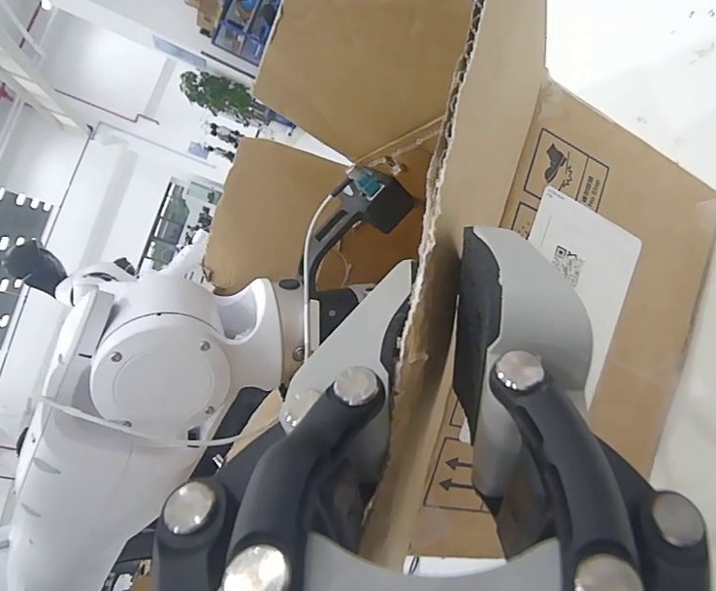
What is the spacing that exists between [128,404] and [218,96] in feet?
23.59

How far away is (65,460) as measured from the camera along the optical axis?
1.011 feet

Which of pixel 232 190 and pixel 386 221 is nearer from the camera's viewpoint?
pixel 386 221

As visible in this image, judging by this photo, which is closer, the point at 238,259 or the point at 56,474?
the point at 56,474

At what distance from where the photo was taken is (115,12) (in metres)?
5.43

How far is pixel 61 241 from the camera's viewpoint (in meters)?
7.64

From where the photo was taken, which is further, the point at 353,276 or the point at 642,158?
the point at 353,276

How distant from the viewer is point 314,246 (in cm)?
35.1

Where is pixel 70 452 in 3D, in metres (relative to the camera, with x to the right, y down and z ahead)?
(-0.169, 0.092, 0.307)

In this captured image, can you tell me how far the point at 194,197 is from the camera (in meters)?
7.59

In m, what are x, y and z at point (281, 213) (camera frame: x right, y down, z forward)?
(-0.065, -0.068, 0.399)

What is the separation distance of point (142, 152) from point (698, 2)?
8.42 m

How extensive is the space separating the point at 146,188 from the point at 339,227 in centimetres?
826.7

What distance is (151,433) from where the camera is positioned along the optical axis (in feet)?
0.99

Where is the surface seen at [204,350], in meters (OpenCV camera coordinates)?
(-0.090, 0.032, 0.293)

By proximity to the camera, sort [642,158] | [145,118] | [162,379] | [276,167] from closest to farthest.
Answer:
[642,158]
[162,379]
[276,167]
[145,118]

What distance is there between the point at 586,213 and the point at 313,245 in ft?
0.66

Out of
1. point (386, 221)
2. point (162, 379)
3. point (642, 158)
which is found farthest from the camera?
point (386, 221)

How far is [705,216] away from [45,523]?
1.506ft

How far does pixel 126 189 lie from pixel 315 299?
8.35m

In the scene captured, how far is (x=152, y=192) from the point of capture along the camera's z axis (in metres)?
7.77

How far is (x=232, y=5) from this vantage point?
217.63 inches

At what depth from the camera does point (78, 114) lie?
24.232 feet
